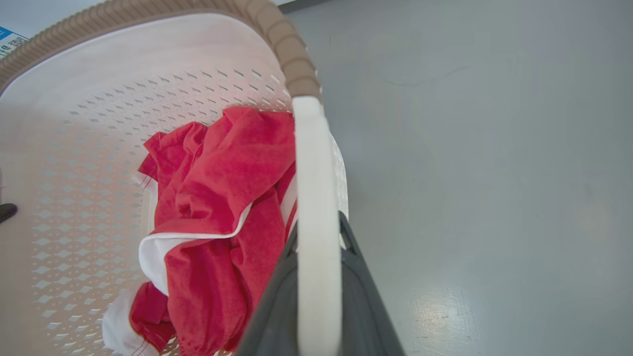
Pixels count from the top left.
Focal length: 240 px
The point at (178,72) is how far from the camera? No need to be exact.
roughly 17 centimeters
Judge whether the point at (210,87) lies more than 40 centimeters away from the camera.
no
Tell me the distance from the camera to the point at (181,63). No need to be exact.
roughly 16 centimeters
Guess how far the point at (169,64) is from the lens. No need to be exact.
roughly 16 centimeters
Is it more than 42 centimeters from the camera to the point at (46,253)?
no
how far away is the point at (158,52) from the camera in this shot
No need to be exact.
roughly 15 centimeters
